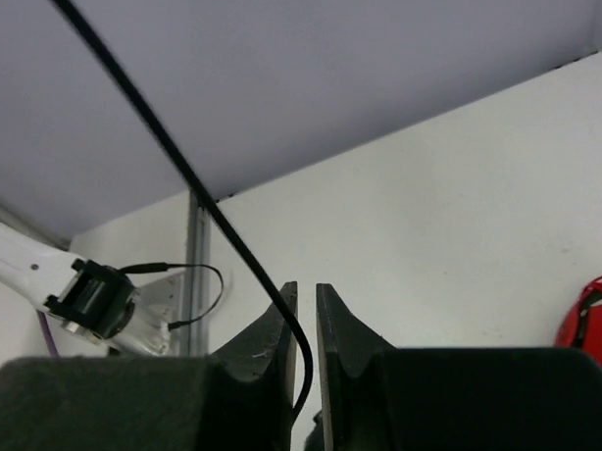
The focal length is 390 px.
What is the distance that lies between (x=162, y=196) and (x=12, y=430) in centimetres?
75.6

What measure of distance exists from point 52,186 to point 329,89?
52.0 centimetres

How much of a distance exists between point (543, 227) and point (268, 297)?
0.36 meters

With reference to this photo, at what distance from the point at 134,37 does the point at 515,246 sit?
0.57 m

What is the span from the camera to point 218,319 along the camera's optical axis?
1.773 ft

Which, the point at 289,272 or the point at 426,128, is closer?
the point at 289,272

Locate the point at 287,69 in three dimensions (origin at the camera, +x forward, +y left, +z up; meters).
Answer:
(0.593, 0.020, 0.240)

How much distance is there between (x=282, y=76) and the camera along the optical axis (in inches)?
23.65

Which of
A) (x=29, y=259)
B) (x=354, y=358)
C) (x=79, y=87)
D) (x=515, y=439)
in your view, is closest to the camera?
(x=515, y=439)

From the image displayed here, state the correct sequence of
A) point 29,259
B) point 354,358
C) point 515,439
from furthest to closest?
point 29,259 > point 354,358 > point 515,439

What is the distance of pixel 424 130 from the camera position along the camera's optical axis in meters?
0.62

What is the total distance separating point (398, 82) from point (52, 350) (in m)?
0.69

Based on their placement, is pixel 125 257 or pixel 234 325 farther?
pixel 125 257

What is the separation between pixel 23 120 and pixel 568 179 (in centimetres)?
78.2

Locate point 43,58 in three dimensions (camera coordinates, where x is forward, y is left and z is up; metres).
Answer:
(0.540, 0.356, 0.231)

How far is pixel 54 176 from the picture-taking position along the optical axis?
2.236 feet

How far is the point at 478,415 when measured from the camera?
1.19 inches

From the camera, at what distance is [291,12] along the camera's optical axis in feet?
1.76

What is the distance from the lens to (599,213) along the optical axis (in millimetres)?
433

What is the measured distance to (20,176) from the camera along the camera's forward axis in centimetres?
67.3

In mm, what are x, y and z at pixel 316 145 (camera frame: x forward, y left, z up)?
(699, -28, 144)

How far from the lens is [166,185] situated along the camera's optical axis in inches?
28.52

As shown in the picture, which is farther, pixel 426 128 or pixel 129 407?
pixel 426 128
